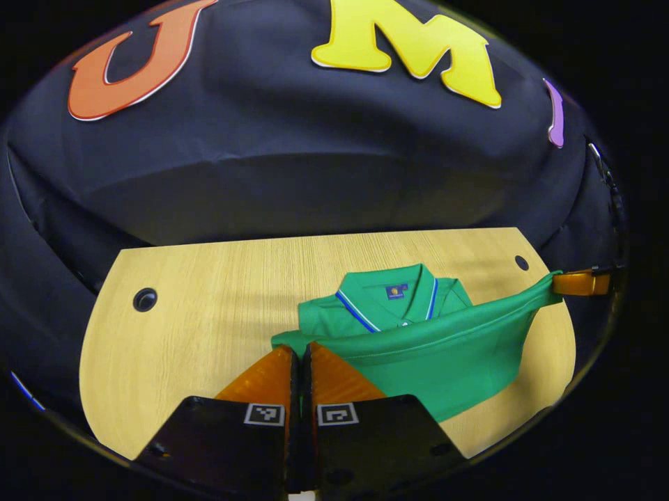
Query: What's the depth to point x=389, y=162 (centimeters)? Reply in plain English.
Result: Depth: 32.1 cm.
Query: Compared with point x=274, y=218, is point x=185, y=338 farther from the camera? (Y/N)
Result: N
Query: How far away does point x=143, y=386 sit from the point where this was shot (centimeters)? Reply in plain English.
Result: It's 16.8 cm away.
